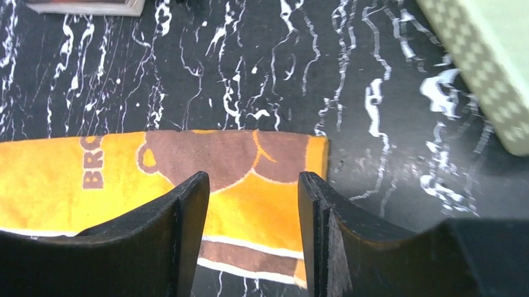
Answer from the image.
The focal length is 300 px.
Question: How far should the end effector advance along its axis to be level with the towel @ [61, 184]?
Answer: 12.8 centimeters

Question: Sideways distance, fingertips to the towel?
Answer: left 26.2 centimeters

